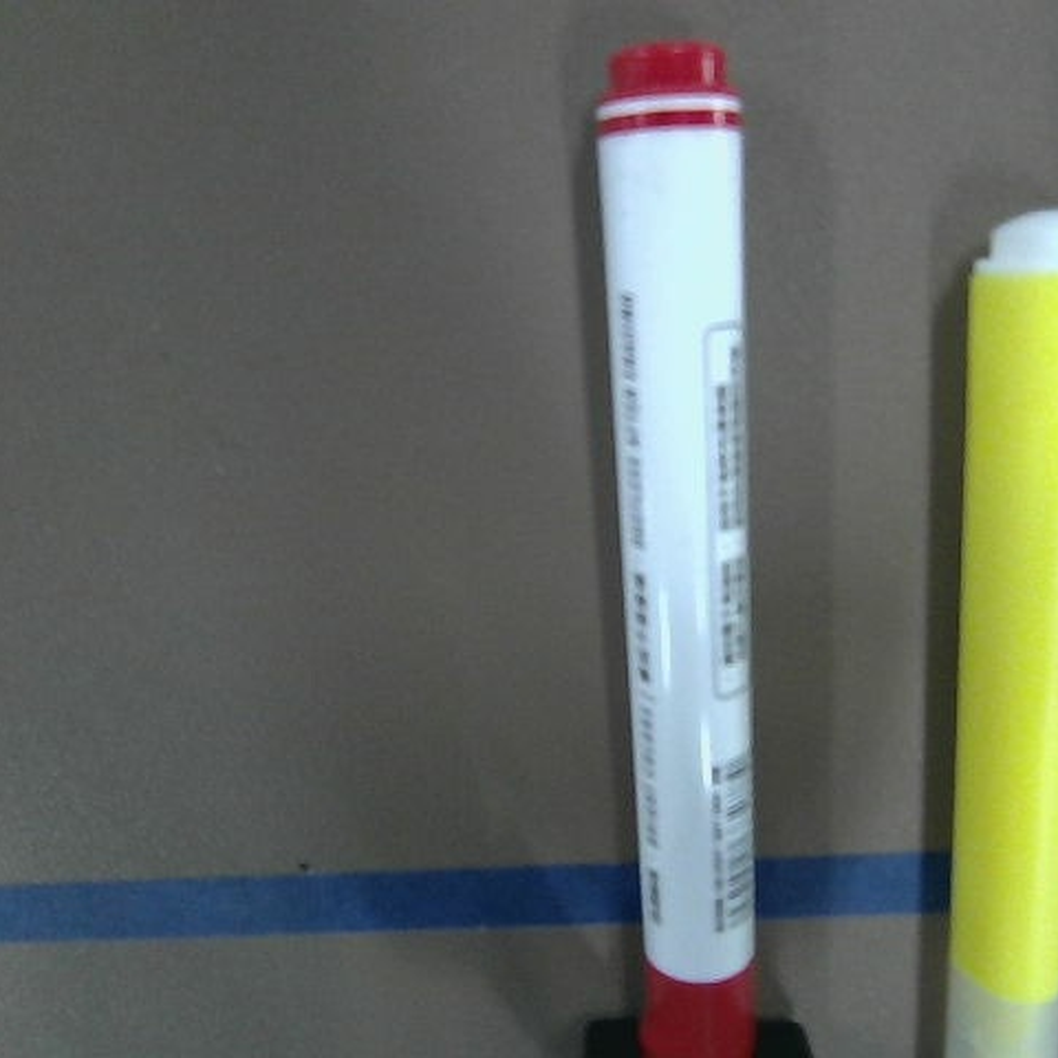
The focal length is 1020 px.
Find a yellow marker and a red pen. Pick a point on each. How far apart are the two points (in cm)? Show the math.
Yellow marker: at (1030, 638), depth: about 12.4 cm
Red pen: at (675, 549), depth: about 12.1 cm
Offset in the image plane: about 4.4 cm
Depth offset = 12.4 - 12.1 = 0.3 cm
Distance = sqrt(offset in the image plane^2 + depth offset^2) = sqrt(4.4^2 + 0.3^2) = 4.4 cm
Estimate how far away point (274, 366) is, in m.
0.13
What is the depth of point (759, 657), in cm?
13.9
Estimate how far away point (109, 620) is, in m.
0.14
